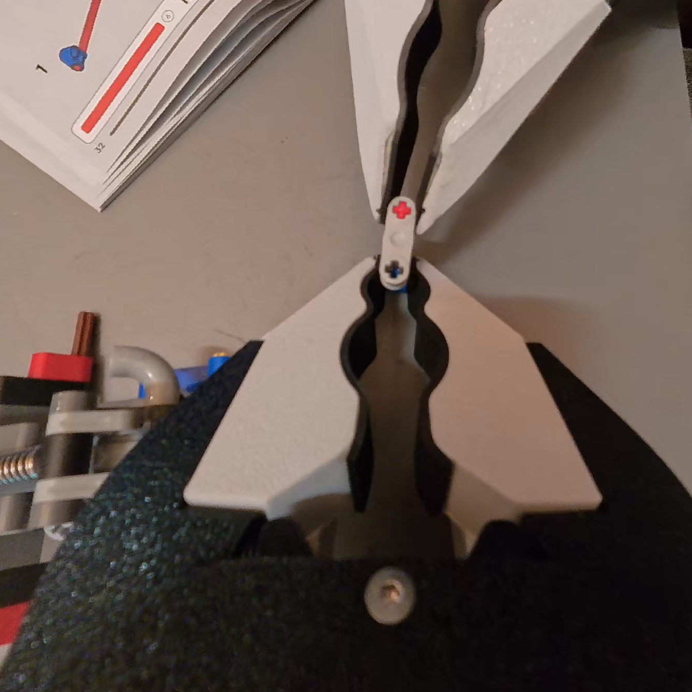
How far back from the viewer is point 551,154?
158 millimetres

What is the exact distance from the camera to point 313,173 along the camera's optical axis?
160 millimetres

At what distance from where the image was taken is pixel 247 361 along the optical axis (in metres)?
0.09

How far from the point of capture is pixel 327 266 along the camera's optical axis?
153 mm

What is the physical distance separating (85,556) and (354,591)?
0.04 m

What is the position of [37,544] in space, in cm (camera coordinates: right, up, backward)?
(-7.9, -5.0, -12.6)

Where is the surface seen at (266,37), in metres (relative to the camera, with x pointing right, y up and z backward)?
(-0.032, 0.127, -0.164)

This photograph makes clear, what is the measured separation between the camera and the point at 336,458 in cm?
7.3

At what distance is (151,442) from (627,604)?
0.07 meters

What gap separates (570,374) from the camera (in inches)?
3.30

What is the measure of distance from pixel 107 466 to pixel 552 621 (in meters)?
0.09

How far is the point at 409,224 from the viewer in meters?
0.11

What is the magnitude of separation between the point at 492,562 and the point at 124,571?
0.05 meters

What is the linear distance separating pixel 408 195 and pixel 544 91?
2.82 inches

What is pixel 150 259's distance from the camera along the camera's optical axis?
15.6 cm

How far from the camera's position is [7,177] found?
16.2cm

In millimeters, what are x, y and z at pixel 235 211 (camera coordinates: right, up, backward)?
(-40, 52, -158)
